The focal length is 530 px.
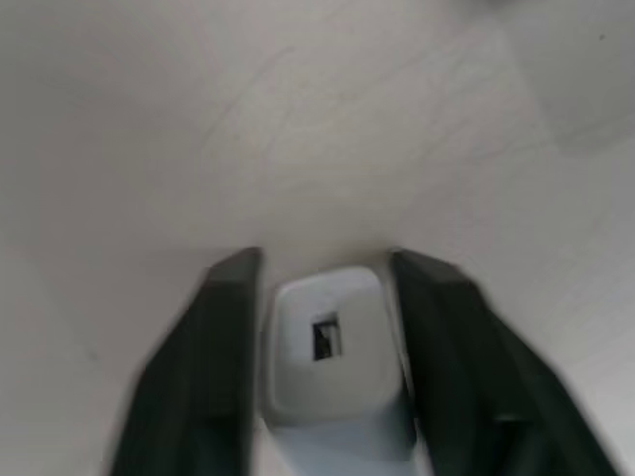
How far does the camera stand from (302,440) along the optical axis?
0.274 ft

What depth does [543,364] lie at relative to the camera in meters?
0.08

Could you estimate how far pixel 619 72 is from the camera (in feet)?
0.29

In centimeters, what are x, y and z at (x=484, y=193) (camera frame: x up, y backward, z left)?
(0.8, -9.9, -3.0)

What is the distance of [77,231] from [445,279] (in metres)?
0.07

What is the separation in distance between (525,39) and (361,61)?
0.03 m

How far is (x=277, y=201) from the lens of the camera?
96 millimetres

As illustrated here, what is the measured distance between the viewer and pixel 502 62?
0.286 ft

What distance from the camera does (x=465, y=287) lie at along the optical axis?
0.09 meters

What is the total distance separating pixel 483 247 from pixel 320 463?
50 mm

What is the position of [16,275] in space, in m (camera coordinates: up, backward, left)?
(-0.008, -0.101, 0.059)

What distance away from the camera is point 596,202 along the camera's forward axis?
10.2cm

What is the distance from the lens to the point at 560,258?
0.11m

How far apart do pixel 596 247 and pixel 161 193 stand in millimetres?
84

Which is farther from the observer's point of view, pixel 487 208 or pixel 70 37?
pixel 487 208

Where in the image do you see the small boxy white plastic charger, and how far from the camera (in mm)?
(329, 353), 94 mm
